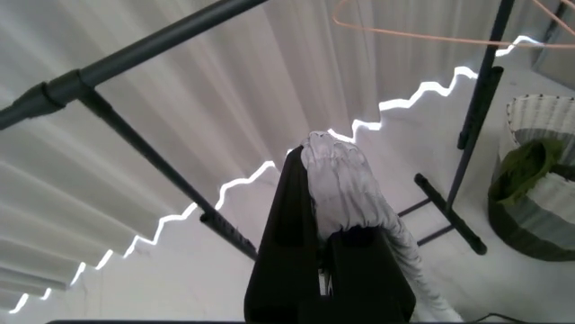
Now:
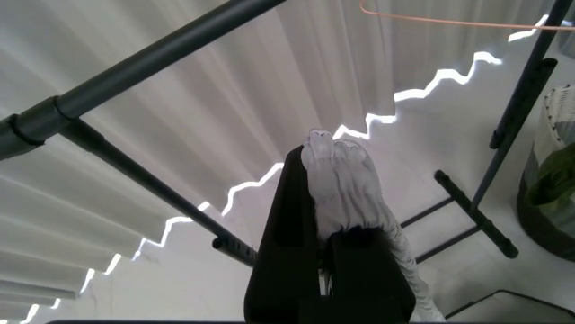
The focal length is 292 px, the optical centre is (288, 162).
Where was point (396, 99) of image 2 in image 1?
[382, 108]
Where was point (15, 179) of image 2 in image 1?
[18, 165]
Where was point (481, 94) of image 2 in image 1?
[460, 106]
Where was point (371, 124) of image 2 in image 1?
[357, 130]
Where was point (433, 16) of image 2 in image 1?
[414, 31]
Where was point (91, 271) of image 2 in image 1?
[82, 264]
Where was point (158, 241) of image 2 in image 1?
[151, 239]
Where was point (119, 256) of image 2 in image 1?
[111, 253]
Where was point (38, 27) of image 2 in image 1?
[53, 24]
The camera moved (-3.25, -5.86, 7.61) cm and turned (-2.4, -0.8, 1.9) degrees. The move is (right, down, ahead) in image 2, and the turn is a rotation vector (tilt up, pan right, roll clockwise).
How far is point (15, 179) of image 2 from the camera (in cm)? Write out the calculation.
Match in image 1: (18, 165)
Lens distortion: too large to triangulate
Depth ≈ 99.5 cm
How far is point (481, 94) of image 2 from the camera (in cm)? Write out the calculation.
Match in image 1: (460, 106)
Lens distortion: small
With the camera's turn undone = (460, 106) rotated by (2.4, 0.8, -1.9) degrees = (465, 87)
Shift in x = 465 - 481 = -16 px
Pixels from centre = 465 - 288 = 177 px
Depth = (focal length * move right - pixels from centre * move ahead) / shift = (292 * (-3.25) - 177 * 7.61) / (-16) = (-949 - 1346.97) / (-16) = -2295.97 / (-16) = 143.5 cm
